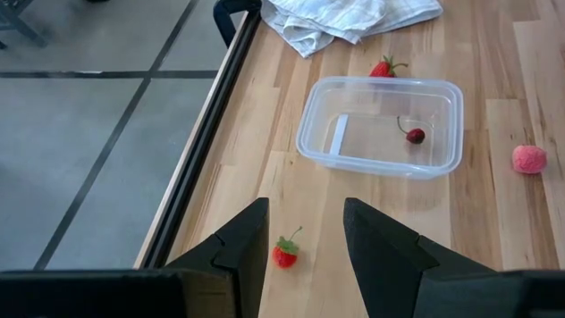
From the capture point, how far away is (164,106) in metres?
1.854

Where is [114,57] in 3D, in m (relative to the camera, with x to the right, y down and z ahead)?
(-1.329, -0.805, 2.301)

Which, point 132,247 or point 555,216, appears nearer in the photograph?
point 555,216

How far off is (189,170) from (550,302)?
0.403 metres

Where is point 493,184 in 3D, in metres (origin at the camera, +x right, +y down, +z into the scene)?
(0.228, 0.027, 0.306)

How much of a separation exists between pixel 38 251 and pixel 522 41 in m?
2.071

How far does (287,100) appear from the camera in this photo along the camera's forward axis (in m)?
0.441

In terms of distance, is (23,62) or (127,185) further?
(23,62)

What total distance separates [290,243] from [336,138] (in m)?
0.149

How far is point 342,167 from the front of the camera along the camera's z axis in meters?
0.357

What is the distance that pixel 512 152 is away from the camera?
1.044 ft

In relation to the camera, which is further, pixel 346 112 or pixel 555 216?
pixel 346 112

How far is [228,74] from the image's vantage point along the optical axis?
0.492 meters

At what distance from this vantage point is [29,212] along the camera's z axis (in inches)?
65.91

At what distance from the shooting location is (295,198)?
1.172 feet

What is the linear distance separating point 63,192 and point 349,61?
1897 mm

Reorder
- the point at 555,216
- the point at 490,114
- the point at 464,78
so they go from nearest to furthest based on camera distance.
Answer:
the point at 555,216, the point at 490,114, the point at 464,78

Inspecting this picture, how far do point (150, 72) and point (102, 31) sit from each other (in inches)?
37.56

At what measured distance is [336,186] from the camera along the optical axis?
0.352 metres

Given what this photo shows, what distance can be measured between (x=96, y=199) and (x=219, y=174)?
153.4 cm

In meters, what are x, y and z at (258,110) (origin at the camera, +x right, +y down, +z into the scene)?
(-0.036, -0.074, 0.445)

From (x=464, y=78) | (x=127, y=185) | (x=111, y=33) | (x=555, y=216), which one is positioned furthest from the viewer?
(x=111, y=33)

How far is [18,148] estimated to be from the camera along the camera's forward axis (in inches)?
78.87
